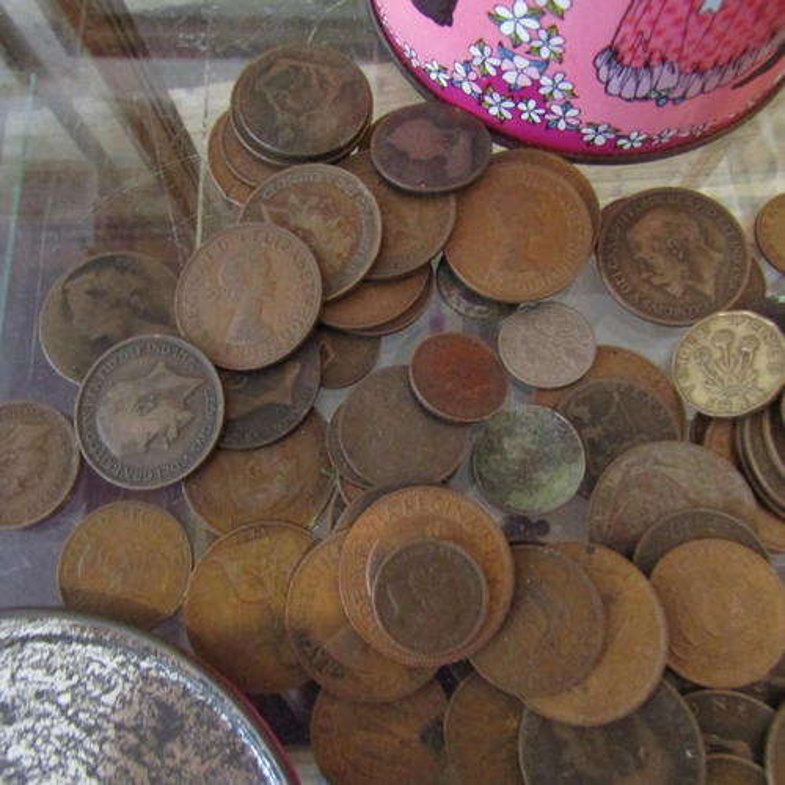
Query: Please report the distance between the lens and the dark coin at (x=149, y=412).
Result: 21.2 cm
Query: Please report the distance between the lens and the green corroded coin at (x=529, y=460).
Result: 21.2 cm
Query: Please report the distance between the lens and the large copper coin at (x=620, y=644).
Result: 19.5 cm
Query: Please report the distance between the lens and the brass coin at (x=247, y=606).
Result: 20.5 cm
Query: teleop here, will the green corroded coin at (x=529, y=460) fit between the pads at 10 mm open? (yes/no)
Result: no
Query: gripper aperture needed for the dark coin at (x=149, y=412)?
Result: 3.0 cm
